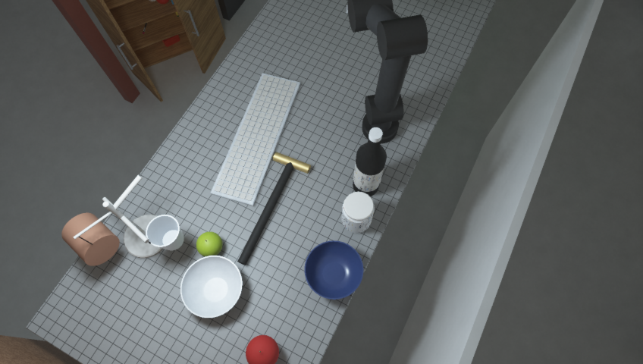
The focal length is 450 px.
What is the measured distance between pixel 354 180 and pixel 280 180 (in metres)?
0.212

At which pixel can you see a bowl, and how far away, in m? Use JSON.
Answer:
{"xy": [334, 270], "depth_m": 1.206}

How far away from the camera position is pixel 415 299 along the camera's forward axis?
2.026 meters

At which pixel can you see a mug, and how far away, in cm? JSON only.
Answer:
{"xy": [94, 236], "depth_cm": 108.5}

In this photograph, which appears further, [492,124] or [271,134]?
[492,124]

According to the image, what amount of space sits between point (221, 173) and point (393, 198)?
0.503 m

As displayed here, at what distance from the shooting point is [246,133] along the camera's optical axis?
1360 mm

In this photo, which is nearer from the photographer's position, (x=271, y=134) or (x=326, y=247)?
(x=326, y=247)

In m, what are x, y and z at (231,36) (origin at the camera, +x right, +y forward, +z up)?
(-0.522, 2.633, 0.844)

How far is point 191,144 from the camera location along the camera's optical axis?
1367 millimetres

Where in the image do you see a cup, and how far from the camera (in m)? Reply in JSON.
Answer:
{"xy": [164, 233], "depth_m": 1.180}

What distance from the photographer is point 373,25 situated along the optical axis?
1013 millimetres

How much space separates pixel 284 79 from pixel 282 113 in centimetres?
12.8

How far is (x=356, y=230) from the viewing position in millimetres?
1226

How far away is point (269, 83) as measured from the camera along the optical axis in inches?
56.35

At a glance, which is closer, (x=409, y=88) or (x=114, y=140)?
(x=409, y=88)

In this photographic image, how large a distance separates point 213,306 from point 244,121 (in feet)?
1.797

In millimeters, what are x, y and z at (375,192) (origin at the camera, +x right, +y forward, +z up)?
(155, 1293, -31)

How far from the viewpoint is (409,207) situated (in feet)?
7.220

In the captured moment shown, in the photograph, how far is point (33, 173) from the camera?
230.2 cm

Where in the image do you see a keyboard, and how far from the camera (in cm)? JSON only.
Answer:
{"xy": [256, 139], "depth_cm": 135.4}
